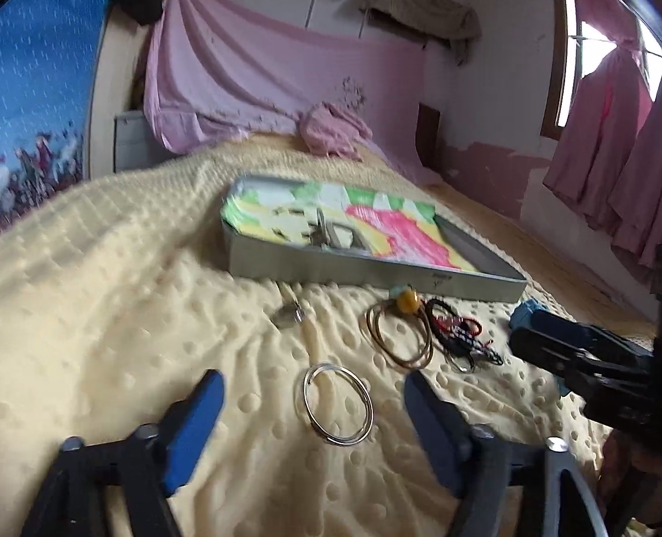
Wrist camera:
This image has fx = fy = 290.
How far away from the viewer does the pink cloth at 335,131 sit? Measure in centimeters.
120.9
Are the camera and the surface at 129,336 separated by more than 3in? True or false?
true
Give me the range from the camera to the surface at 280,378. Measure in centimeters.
13.4
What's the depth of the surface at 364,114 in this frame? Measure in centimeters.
158.6
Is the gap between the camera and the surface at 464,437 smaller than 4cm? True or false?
false
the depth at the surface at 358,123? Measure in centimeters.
131.0
